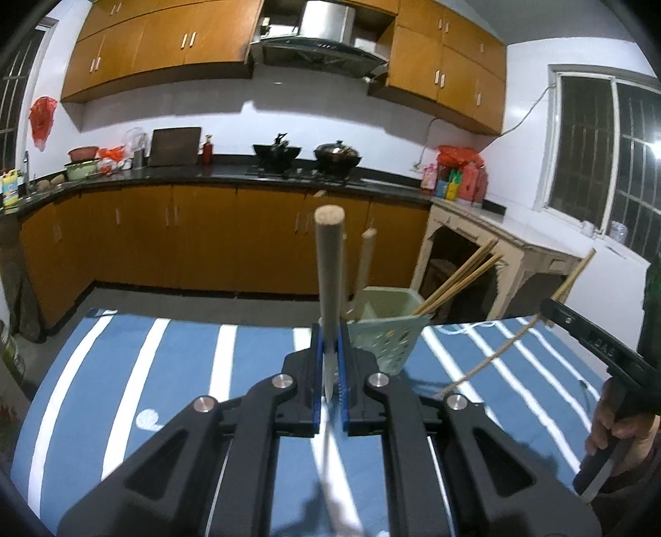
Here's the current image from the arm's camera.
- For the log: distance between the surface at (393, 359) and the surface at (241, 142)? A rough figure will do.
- 183 cm
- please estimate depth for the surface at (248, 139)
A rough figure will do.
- 162 cm
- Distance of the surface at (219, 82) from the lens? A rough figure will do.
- 137 cm
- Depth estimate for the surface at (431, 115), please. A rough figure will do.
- 177 cm
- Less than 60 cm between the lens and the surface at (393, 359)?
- Yes
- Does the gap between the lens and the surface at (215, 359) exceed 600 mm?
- No
